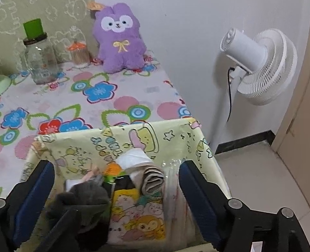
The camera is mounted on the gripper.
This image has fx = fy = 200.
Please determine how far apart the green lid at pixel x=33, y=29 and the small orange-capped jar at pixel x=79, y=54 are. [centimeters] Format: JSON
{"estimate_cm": 16.2}
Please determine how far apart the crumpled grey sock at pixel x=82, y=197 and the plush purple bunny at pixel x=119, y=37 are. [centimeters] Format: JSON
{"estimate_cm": 45.8}
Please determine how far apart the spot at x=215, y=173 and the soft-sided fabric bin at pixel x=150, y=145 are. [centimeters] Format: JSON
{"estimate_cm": 9.0}
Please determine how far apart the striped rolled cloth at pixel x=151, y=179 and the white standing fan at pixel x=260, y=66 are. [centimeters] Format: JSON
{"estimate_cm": 61.0}
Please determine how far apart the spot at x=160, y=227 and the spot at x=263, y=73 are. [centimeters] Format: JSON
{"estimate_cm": 59.8}
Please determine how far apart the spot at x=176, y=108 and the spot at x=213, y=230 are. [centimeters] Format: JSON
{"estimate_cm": 34.5}
